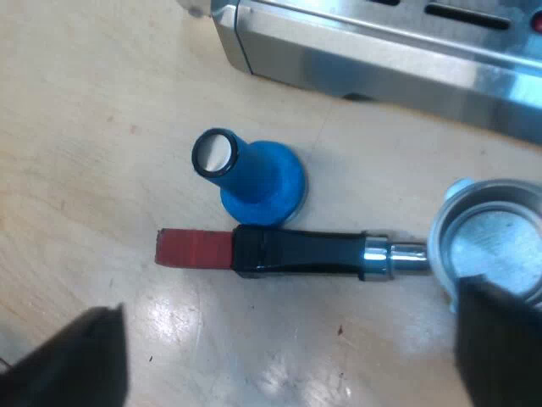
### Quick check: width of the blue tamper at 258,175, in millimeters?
About 45 millimeters

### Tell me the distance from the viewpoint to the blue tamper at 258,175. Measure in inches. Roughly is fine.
About 10 inches

